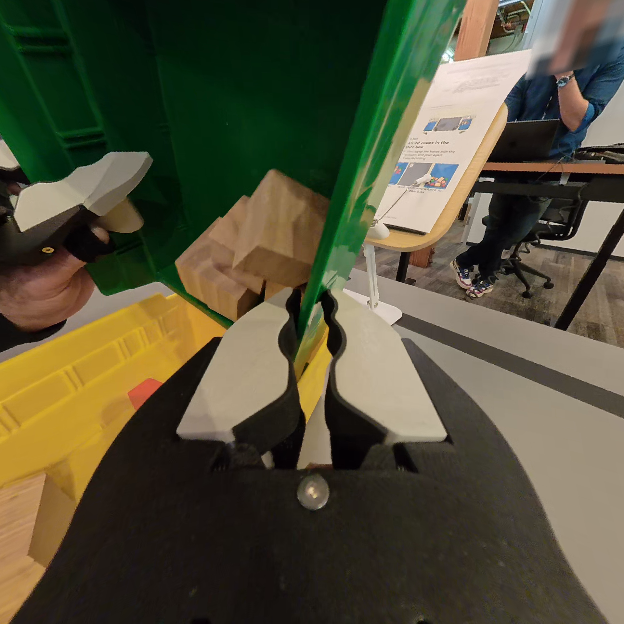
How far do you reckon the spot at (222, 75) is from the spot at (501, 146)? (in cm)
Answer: 175.0cm
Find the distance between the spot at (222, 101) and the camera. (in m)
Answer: 0.169m
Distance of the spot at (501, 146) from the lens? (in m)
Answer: 1.365m
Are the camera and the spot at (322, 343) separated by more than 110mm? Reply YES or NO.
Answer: YES
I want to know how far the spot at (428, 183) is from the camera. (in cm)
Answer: 32.8cm
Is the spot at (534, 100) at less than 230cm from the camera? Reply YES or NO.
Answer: YES
